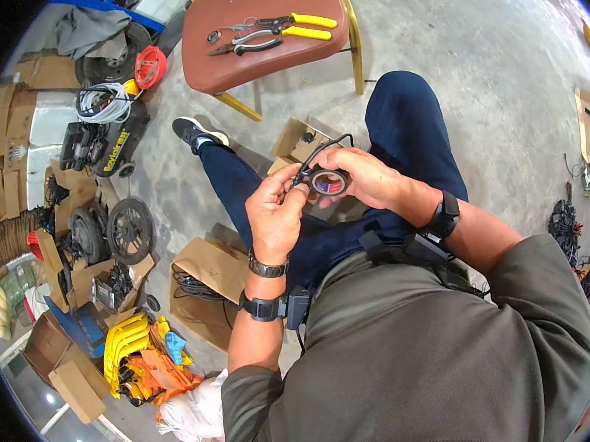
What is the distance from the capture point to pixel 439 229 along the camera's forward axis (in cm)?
25.9

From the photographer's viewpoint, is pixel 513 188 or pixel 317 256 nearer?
pixel 317 256

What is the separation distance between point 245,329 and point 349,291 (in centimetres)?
17.0

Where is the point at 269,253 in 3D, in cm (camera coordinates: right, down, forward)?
(-3.4, 4.3, 29.4)

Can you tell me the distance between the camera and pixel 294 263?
1.602ft

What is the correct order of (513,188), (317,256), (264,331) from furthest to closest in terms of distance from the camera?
1. (513,188)
2. (317,256)
3. (264,331)

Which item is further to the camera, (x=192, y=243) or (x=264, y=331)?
(x=192, y=243)

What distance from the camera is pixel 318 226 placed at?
484 millimetres

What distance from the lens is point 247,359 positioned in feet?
0.996

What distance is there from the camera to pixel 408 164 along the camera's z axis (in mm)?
338

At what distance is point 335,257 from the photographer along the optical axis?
414 millimetres

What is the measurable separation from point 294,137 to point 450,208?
23.33 inches

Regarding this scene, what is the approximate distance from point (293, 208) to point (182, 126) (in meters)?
0.789

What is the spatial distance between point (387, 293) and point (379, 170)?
0.505ft

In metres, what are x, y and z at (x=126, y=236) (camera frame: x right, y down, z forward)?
(-1.028, 0.088, 1.096)

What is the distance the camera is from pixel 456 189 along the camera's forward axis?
0.316 metres

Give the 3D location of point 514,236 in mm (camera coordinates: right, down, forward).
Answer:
(297, 20, 199)

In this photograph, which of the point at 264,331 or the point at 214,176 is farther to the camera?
the point at 214,176

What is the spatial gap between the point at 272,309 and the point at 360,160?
238 mm

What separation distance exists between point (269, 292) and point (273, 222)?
10.6 centimetres

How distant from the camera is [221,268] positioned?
0.784m

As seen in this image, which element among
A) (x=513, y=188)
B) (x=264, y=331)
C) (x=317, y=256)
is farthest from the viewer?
(x=513, y=188)

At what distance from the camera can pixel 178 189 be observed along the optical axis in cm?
104.3
